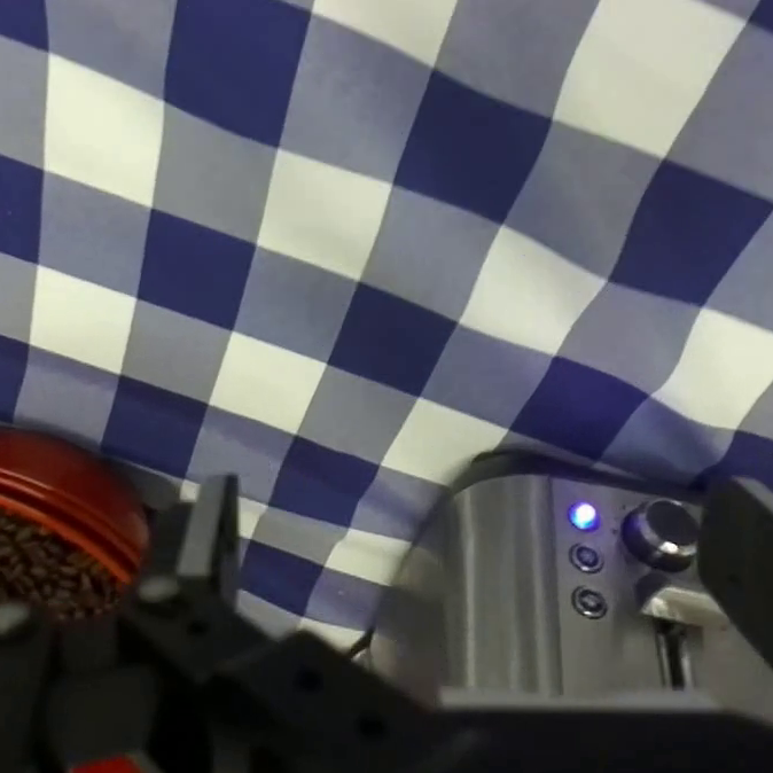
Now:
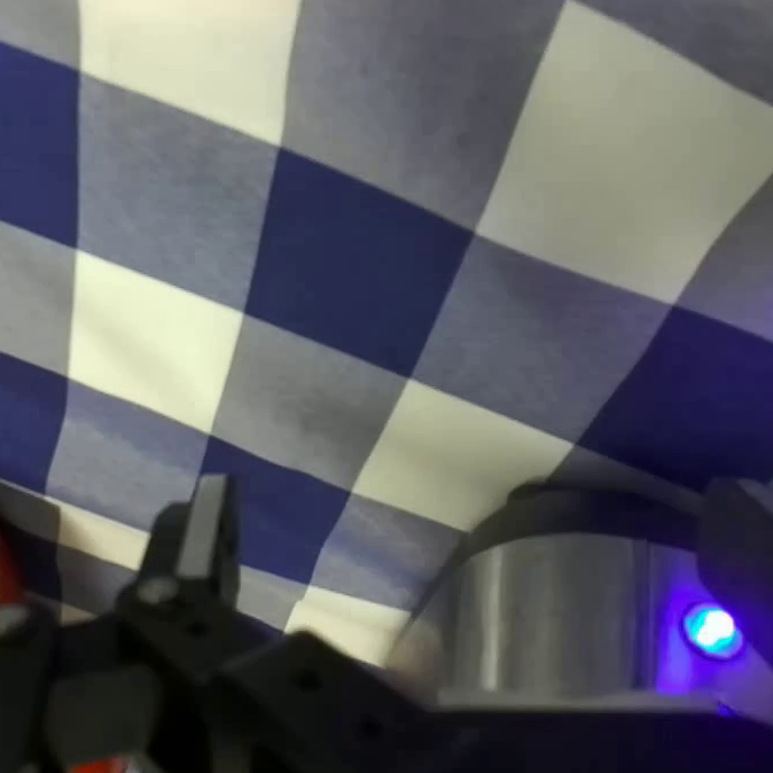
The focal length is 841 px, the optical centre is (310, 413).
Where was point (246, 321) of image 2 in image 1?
[327, 368]
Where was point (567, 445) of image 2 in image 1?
[504, 430]
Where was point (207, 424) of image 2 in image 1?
[294, 429]
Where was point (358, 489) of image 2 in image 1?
[384, 463]
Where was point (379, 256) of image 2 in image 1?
[406, 333]
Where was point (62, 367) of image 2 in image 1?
[206, 398]
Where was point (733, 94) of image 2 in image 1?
[574, 263]
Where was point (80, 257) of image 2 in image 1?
[233, 335]
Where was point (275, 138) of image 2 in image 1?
[356, 277]
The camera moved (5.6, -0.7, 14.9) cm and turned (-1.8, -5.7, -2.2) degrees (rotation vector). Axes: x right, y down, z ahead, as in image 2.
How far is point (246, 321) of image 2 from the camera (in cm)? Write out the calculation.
Match in image 1: (327, 368)
Lens distortion: small
Corrected for the turn = (327, 368) rotated by (1.8, 5.7, 2.2) degrees = (414, 343)
Disparity in x = 414 - 246 = 168 px
Pixels from centre = 414 - 310 = 104 px
Depth = (focal length * move right - pixels from centre * move ahead) / disparity = (841 * 5.6 - 104 * 14.9) / 168 = (4709.6 - 1549.6) / 168 = 3160 / 168 = 18.8 cm
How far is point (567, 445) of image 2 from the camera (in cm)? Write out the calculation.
Match in image 1: (504, 430)
Lens distortion: small
Corrected for the turn = (504, 430) rotated by (1.8, 5.7, 2.2) degrees = (594, 413)
Disparity in y = 413 - 445 = -32 px
Pixels from centre = 413 - 413 = 0 px
Depth = (focal length * move down - pixels from centre * move ahead) / disparity = (841 * (-0.7) - 0 * 14.9) / (-32) = (-588.7 - 0) / (-32) = -588.7 / (-32) = 18.4 cm
